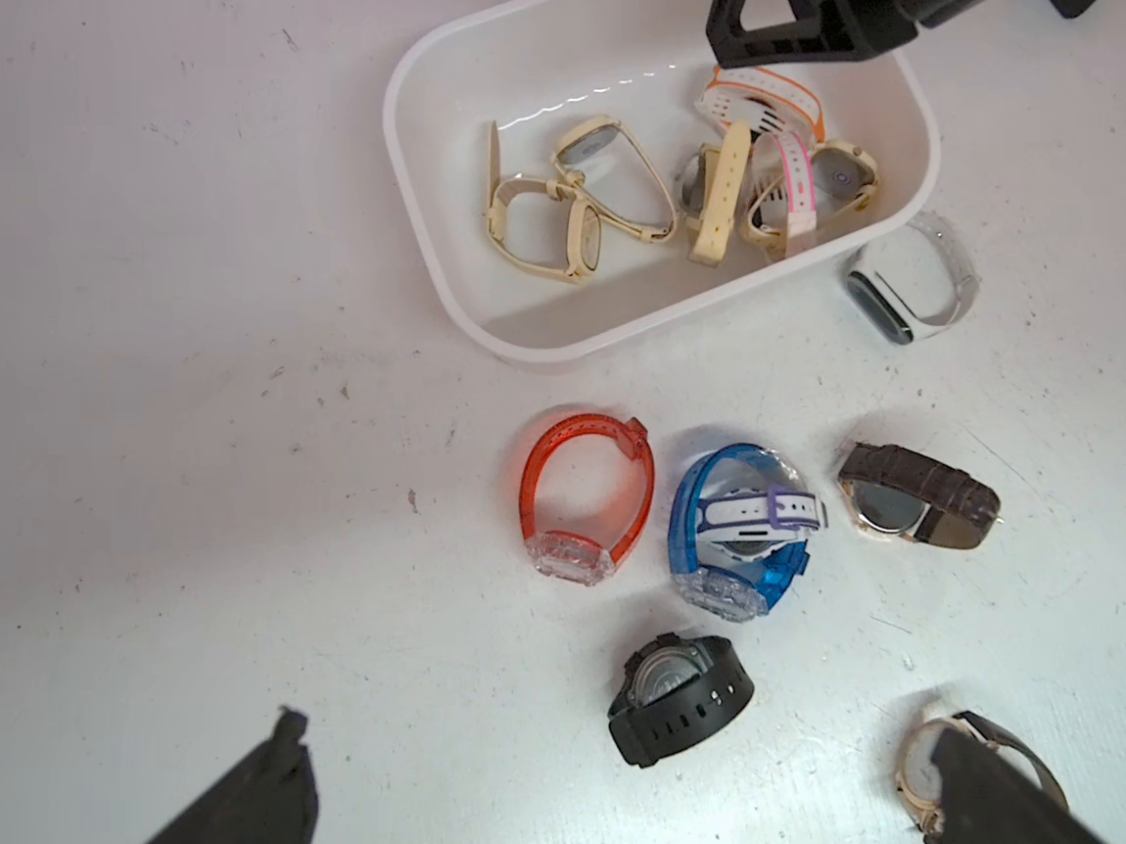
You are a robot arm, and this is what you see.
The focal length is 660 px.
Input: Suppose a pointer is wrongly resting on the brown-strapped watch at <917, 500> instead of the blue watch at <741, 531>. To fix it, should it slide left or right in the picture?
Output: Left.
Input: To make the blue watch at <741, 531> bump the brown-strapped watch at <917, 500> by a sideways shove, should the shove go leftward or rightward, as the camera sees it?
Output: Rightward.
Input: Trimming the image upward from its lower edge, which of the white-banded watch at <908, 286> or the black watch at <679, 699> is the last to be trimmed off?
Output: The white-banded watch.
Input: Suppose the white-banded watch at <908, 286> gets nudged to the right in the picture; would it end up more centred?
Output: No.
